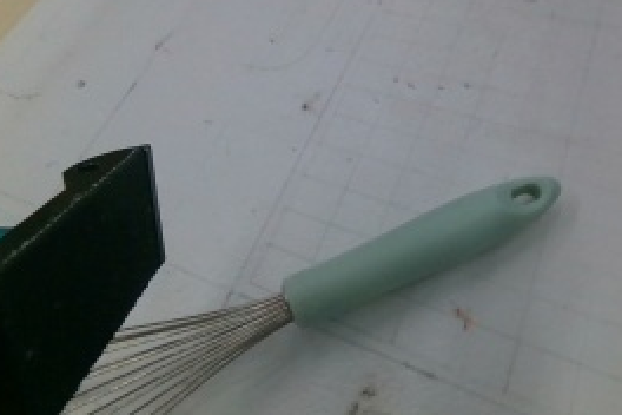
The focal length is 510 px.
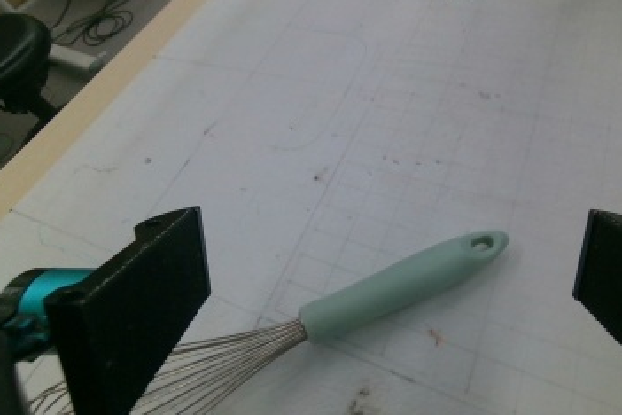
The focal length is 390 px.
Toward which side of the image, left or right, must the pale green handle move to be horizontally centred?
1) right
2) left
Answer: 2) left
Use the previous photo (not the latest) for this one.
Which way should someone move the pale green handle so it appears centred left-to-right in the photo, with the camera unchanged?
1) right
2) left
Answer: 2) left
